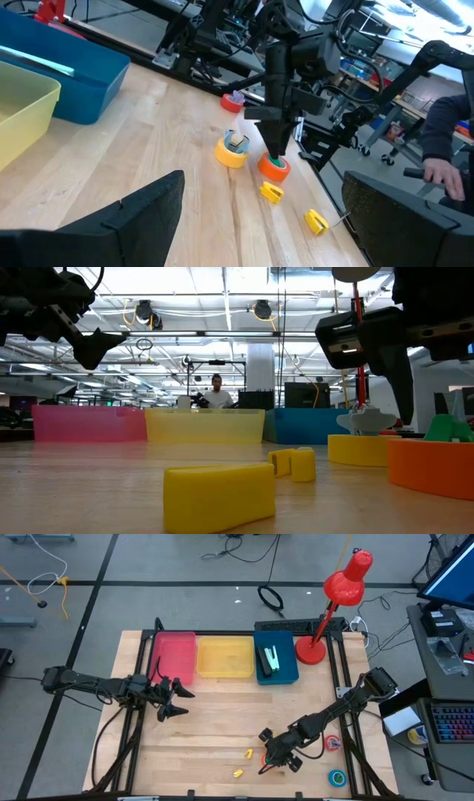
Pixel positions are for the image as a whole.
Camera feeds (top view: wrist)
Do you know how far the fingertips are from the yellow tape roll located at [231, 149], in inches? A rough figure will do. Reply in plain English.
The separation between the fingertips and the yellow tape roll located at [231, 149] measures 13 inches.
